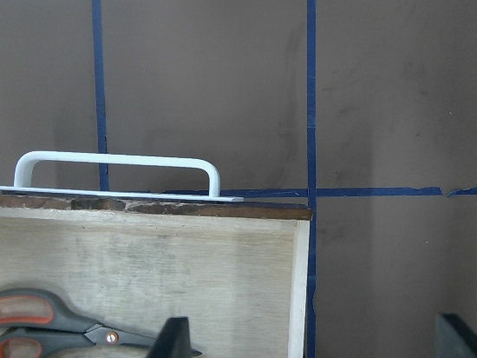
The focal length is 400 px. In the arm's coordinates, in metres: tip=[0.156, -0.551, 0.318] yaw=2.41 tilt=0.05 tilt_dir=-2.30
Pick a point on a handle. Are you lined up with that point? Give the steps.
Handle: at (31, 308)
Where the gripper would land: (294, 237)
Error right in the picture ≈ -0.227 m
Error up in the picture ≈ -0.060 m
Picture right, in the arm's axes = (cos(yaw), sin(yaw)) = (cos(2.41), sin(2.41)) = (-0.744, 0.668)
Picture up, in the arm's axes = (-sin(yaw), cos(yaw)) = (-0.668, -0.744)
Move = error right × picture right + error up × picture up = -0.227 × (-0.744, 0.668) + (-0.060) × (-0.668, -0.744) = (0.209, -0.107) m
Target = tip + move = (0.156, -0.551) + (0.209, -0.107) = (0.365, -0.658) m
Length of the move = √(0.209² + (-0.107)²) = 0.235 m
Lined up (within 0.02 m)? 0.235 ≥ 0.02, so no
